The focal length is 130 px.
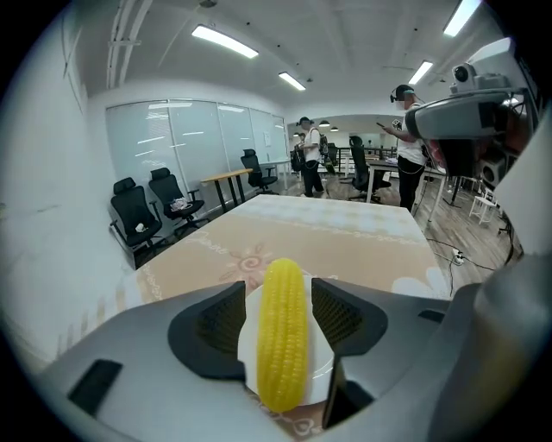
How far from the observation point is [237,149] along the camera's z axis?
2979mm

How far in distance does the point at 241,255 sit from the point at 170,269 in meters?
0.178

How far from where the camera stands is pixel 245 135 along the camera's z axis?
3.083 metres

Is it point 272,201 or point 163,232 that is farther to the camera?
point 163,232

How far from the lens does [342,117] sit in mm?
3660

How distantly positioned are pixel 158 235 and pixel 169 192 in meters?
0.730

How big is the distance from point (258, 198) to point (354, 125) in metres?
5.477

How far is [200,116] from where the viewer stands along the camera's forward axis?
6.545 feet

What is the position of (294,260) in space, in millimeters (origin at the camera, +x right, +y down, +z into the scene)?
(31, 77, 237)

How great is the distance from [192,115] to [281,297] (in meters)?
3.177

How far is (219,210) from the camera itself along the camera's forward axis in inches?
108.65

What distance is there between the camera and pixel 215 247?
30.4cm

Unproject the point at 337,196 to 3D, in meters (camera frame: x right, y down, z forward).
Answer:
(1.282, -0.487, 2.653)

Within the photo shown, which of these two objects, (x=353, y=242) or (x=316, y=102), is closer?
(x=353, y=242)

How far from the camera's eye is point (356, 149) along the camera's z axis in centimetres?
163.3

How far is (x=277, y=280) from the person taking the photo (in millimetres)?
144

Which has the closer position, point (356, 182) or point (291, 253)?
point (291, 253)
